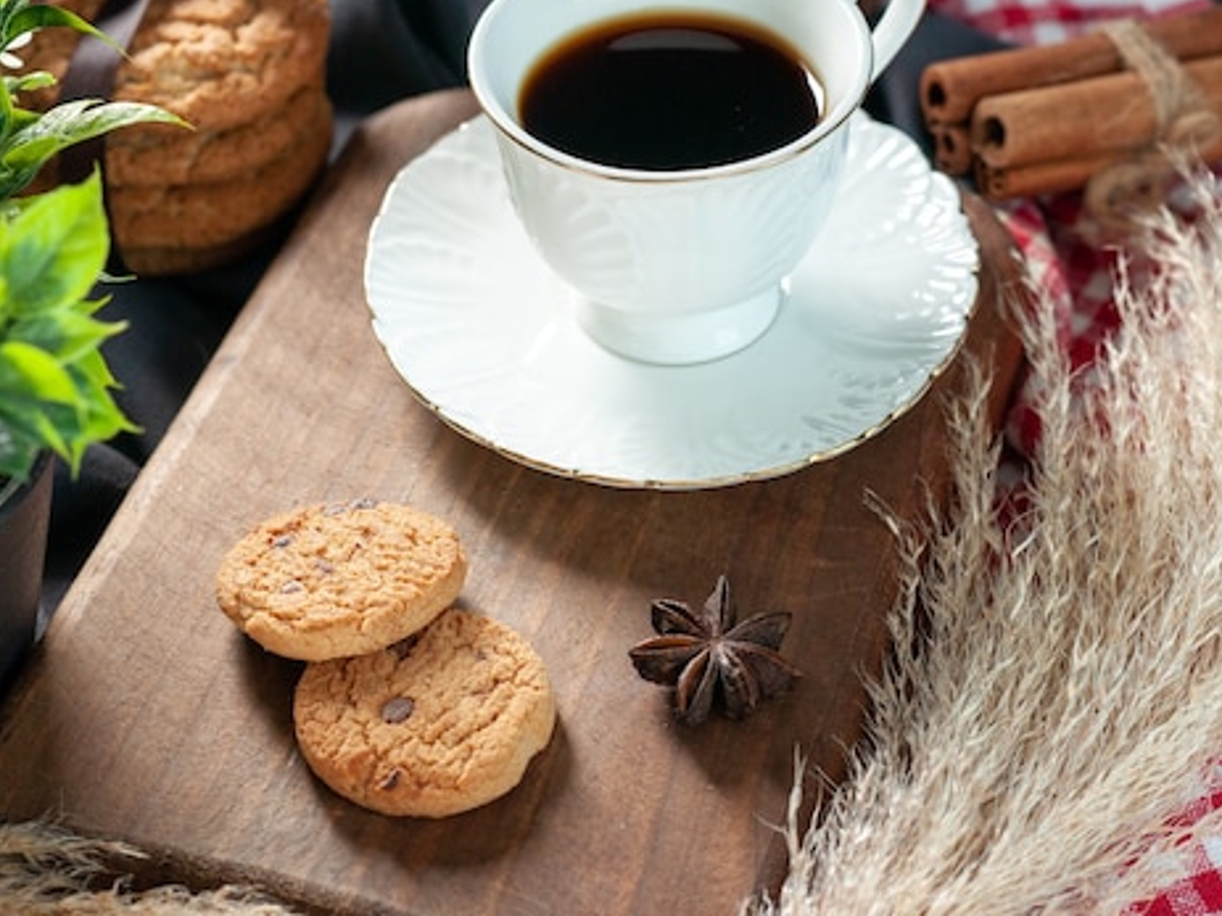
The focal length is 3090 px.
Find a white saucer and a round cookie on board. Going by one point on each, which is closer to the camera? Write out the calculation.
White saucer: pixel (650, 410), depth: about 69.9 cm
Round cookie on board: pixel (428, 719), depth: about 62.7 cm
Compare the depths: 62.7 < 69.9
Closer to the camera: round cookie on board
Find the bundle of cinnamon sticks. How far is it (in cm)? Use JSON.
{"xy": [1123, 98], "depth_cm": 80.1}
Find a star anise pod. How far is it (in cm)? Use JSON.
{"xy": [713, 655], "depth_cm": 63.6}
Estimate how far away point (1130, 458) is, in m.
0.698
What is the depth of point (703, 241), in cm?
67.6
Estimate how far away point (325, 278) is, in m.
0.737
